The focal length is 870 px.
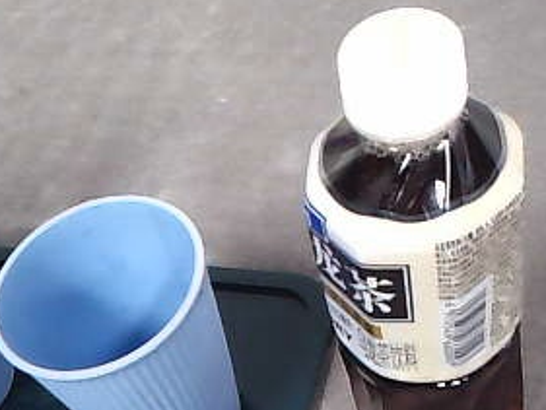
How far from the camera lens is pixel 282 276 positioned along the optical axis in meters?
0.43

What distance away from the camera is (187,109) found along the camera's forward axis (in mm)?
536

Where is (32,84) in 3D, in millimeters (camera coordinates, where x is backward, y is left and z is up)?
(-580, 159, 79)

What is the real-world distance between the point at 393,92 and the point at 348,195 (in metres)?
0.03

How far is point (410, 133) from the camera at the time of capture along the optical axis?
21.8 centimetres

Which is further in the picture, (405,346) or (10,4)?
(10,4)

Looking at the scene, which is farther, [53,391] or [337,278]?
[53,391]

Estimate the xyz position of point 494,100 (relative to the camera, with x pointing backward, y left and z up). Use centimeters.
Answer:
(-49.2, -12.1, 5.7)

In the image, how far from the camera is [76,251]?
35.3cm

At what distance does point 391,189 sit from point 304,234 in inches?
9.00

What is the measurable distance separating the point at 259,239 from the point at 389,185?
23.5 centimetres

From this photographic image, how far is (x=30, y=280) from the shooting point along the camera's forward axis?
34.0cm

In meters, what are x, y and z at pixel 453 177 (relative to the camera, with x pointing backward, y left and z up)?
(-0.227, -0.046, 0.007)

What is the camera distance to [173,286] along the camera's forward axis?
36.6 centimetres

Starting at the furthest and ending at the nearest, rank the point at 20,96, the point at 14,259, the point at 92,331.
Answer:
the point at 20,96 > the point at 92,331 > the point at 14,259

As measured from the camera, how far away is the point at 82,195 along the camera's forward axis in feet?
1.65

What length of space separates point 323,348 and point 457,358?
5.43 inches

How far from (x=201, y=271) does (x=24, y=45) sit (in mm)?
359

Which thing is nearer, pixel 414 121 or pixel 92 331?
pixel 414 121

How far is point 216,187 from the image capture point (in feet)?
1.61

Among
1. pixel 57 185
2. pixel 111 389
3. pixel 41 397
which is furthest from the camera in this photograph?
pixel 57 185

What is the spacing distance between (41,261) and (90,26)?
1.001 feet

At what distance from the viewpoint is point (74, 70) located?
0.58 meters
